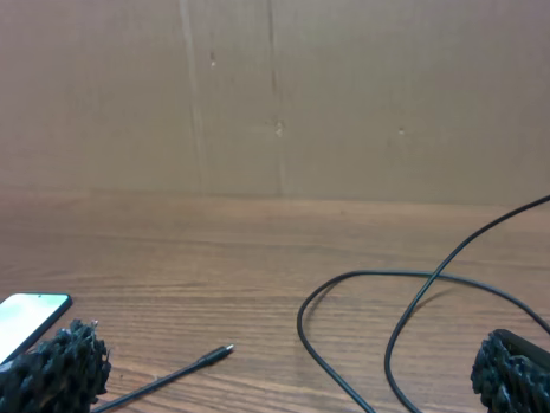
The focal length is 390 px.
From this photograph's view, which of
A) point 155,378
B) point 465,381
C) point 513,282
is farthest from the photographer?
point 513,282

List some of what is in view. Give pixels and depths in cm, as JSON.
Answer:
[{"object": "brown cardboard wall", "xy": [278, 90], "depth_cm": 58.3}]

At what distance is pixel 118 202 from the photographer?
27.62 inches

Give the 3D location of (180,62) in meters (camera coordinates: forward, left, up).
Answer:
(0.610, 0.147, 0.226)

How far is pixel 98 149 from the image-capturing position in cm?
71.8

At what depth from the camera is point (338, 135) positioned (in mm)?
584

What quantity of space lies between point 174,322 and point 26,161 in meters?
0.578

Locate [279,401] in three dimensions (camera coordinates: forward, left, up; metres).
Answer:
(0.298, -0.004, -0.152)

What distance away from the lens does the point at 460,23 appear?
1.577 feet

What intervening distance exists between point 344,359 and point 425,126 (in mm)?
364

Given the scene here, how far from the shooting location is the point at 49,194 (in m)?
0.776

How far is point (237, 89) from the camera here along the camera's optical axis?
60.1 cm

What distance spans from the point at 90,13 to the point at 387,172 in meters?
0.529

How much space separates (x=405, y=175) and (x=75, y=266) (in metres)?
0.481

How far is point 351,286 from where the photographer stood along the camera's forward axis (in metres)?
0.418

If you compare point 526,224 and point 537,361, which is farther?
point 526,224

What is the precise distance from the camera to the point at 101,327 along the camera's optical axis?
1.314ft

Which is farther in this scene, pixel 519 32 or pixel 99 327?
pixel 519 32
